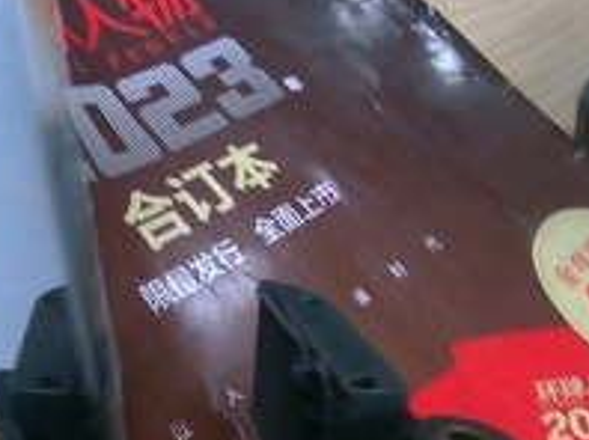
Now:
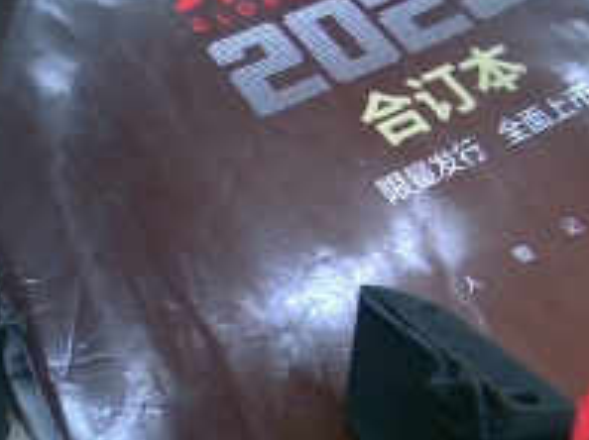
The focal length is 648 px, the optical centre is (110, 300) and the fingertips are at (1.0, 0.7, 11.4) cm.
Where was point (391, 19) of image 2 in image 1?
[151, 114]
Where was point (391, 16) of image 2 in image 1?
[151, 111]
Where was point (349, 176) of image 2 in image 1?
[113, 281]
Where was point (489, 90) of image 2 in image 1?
[245, 188]
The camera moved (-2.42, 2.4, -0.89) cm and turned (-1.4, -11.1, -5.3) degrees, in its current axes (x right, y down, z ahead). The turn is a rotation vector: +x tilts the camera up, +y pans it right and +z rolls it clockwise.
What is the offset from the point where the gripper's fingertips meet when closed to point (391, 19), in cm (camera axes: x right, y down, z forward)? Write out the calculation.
Same point in image 1: (151, 114)
Lens distortion: small
Corrected for the turn = (151, 114) rotated by (1.4, 11.1, 5.3) degrees = (300, 101)
Shift in x = 300 - 391 = -91 px
Pixels from centre = 300 - 110 = 190 px
Depth = (focal length * move right - pixels from centre * move ahead) / shift = (648 * (-2.42) - 190 * (-0.89)) / (-91) = (-1568.16 - (-169.1)) / (-91) = -1399.06 / (-91) = 15.4 cm
Right of the camera = (x - centre x) * depth / focal length = (391 - 110) * 15.4 / 648 = 6.7 cm
Down from the camera = (y - centre y) * depth / focal length = (19 - 300) * 15.4 / 648 = -6.7 cm
Offset = (right, down, depth) - fingertips = (6.7, -6.7, 15.4) - (1.0, 0.7, 11.4) = (5.7, -7.4, 4.0) cm
Is that point where the fingertips would close? no
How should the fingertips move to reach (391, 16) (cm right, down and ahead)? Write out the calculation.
Same point in image 1: (151, 111)
Lens distortion: small
Corrected for the turn = (151, 111) rotated by (1.4, 11.1, 5.3) degrees = (300, 98)
Shift in x = 300 - 391 = -91 px
Pixels from centre = 300 - 110 = 190 px
Depth = (focal length * move right - pixels from centre * move ahead) / shift = (648 * (-2.42) - 190 * (-0.89)) / (-91) = (-1568.16 - (-169.1)) / (-91) = -1399.06 / (-91) = 15.4 cm
Right of the camera = (x - centre x) * depth / focal length = (391 - 110) * 15.4 / 648 = 6.7 cm
Down from the camera = (y - centre y) * depth / focal length = (16 - 300) * 15.4 / 648 = -6.7 cm
Offset = (right, down, depth) - fingertips = (6.7, -6.7, 15.4) - (1.0, 0.7, 11.4) = (5.7, -7.4, 4.0) cm
Is that point where the fingertips would close? no
